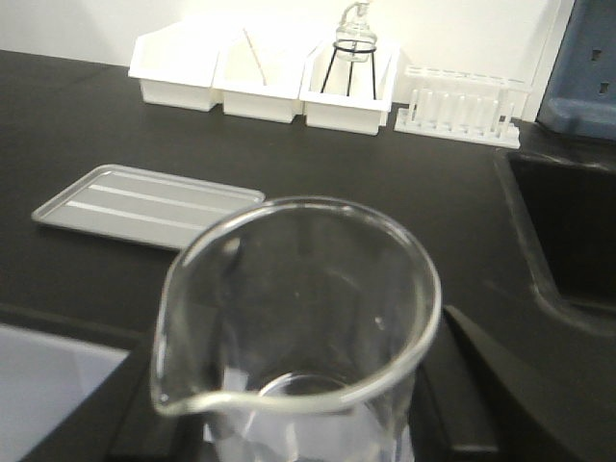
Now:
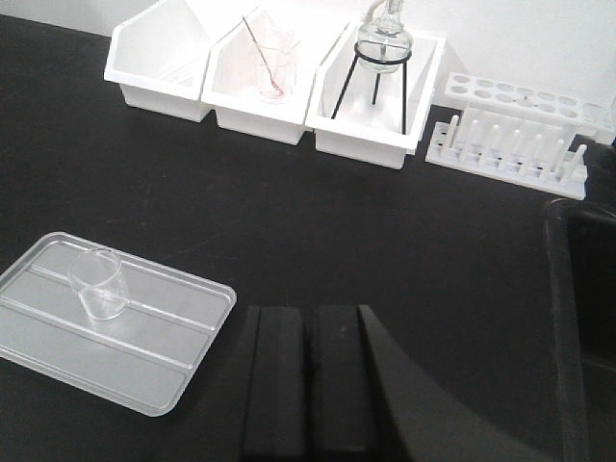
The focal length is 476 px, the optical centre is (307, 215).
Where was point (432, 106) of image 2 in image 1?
[394, 101]
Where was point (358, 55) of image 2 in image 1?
[337, 48]
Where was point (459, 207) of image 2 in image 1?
[426, 153]
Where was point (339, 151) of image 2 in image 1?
[326, 124]
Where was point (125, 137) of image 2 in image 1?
[148, 118]
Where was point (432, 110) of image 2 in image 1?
[394, 104]
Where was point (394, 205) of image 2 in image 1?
[375, 153]
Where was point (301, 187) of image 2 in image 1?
[300, 144]
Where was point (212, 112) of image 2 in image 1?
[218, 105]
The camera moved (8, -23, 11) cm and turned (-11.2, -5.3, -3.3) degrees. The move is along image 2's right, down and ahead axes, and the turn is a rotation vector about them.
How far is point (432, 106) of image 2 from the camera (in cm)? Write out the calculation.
In image 1: (394, 101)
Lens distortion: small
With the camera's turn undone = (394, 101) rotated by (11.2, 5.3, 3.3) degrees = (458, 0)
Shift in y = 0 - 106 = -106 px
Pixels from centre = 0 - 215 = -215 px
Depth = (focal length * move down - pixels from centre * move ahead) / shift = (476 * (-23) - (-215) * 11) / (-106) = (-10948 - (-2365)) / (-106) = -8583 / (-106) = 81.0 cm
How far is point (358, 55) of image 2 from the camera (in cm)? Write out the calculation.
In image 1: (337, 48)
Lens distortion: small
With the camera's turn undone = (337, 48) rotated by (11.2, 5.3, 3.3) degrees = (400, -65)
Shift in y = -65 - 55 = -120 px
Pixels from centre = -65 - 215 = -280 px
Depth = (focal length * move down - pixels from centre * move ahead) / shift = (476 * (-23) - (-280) * 11) / (-120) = (-10948 - (-3080)) / (-120) = -7868 / (-120) = 65.6 cm
